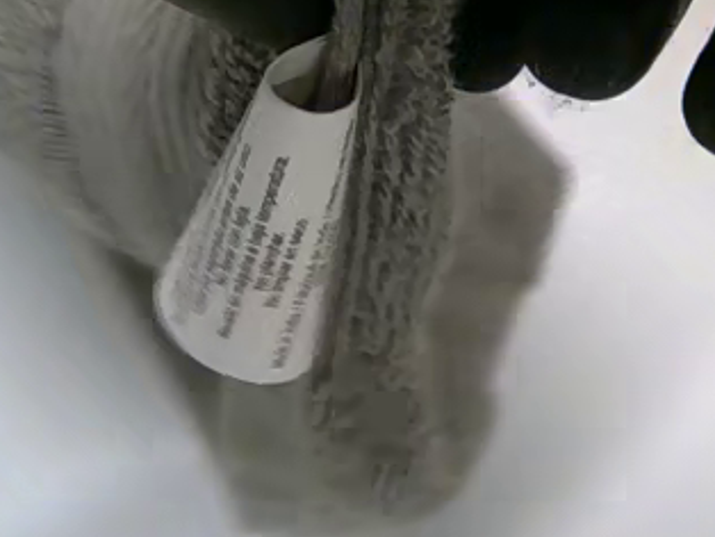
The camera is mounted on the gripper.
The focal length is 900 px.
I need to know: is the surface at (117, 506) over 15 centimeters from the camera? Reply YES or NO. YES
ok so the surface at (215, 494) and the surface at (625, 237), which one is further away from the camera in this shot the surface at (625, 237)
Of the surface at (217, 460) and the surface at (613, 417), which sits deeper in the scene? the surface at (613, 417)
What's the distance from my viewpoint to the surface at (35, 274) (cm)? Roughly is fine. 29 centimeters
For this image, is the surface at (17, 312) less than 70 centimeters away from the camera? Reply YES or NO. YES
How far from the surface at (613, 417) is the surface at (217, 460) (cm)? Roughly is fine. 15 centimeters
